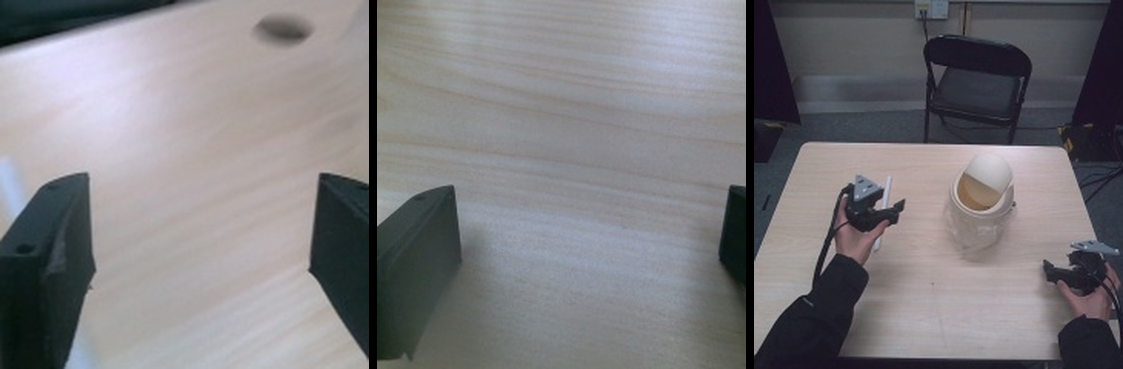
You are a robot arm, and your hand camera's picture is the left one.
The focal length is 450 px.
Measured from the camera, the closer of pixel column 249, row 278 and pixel column 341, row 199 is pixel column 341, row 199.
In camera coordinates, the stick at column 13, row 188 has a depth of 26.3 cm.
Pixel column 34, row 353 is at a depth of 7.2 cm.
From the stick at column 13, row 188 to pixel column 288, row 78 it is 22.3 cm.
